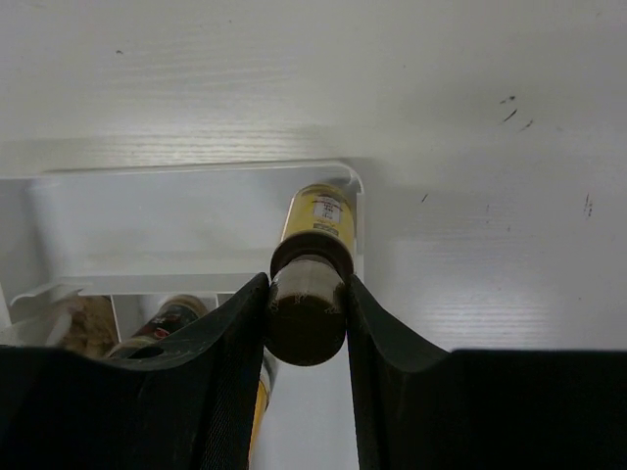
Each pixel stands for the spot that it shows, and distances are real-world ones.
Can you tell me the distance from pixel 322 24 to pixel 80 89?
0.601 ft

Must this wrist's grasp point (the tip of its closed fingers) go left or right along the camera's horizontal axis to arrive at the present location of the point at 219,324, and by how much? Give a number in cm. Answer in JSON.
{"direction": "left", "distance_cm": 1.9}

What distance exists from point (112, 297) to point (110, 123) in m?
0.131

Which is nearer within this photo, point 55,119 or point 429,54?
point 429,54

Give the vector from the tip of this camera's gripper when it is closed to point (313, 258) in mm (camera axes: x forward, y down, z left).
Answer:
(3, -9, -3)

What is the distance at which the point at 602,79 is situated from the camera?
25.5 centimetres

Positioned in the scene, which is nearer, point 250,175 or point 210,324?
point 210,324

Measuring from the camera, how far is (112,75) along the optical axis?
27.7cm

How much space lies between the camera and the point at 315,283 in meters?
0.131

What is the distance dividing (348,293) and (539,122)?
21.2 centimetres

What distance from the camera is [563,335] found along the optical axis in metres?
0.300

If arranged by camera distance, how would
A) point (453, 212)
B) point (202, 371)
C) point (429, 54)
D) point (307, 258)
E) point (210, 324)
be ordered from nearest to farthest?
point (202, 371) → point (210, 324) → point (307, 258) → point (429, 54) → point (453, 212)

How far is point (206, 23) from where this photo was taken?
264 mm

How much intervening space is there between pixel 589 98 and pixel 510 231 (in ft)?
0.338

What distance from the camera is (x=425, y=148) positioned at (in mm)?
274

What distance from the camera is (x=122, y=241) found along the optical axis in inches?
12.01

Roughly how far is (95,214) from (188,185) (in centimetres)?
8.2

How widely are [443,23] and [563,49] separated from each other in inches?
3.22

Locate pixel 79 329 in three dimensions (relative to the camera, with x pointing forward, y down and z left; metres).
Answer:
(0.281, 0.072, 0.179)

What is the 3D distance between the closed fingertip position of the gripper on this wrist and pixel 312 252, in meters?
0.015

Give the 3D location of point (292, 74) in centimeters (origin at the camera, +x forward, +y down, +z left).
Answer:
(26.8, -11.0, 2.1)

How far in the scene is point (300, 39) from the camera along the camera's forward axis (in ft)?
0.862

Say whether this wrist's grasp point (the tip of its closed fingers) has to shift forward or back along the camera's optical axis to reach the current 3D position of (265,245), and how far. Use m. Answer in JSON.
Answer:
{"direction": "forward", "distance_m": 0.149}

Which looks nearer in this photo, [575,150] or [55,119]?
[575,150]

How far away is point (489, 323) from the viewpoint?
30.2 centimetres

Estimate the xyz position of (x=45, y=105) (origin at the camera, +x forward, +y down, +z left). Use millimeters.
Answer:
(285, -95, 208)

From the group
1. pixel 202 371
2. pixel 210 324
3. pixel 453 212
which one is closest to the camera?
pixel 202 371
